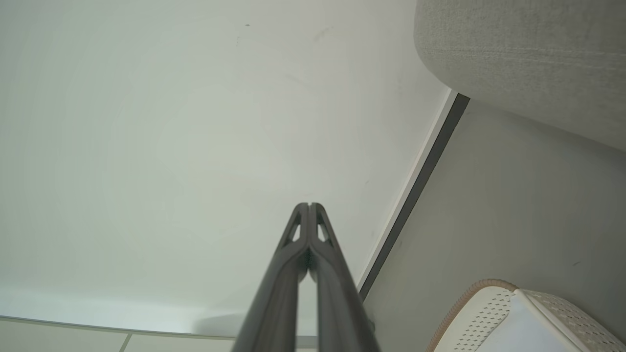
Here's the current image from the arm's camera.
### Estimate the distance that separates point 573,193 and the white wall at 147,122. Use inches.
36.3 in or so.

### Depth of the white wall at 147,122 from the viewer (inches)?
Maybe 23.8 in.

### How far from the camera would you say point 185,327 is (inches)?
About 41.7 in from the camera.

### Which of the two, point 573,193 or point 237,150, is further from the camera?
Point 237,150.

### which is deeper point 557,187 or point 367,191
Point 367,191 is deeper.

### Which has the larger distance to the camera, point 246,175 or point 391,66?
That would be point 246,175.

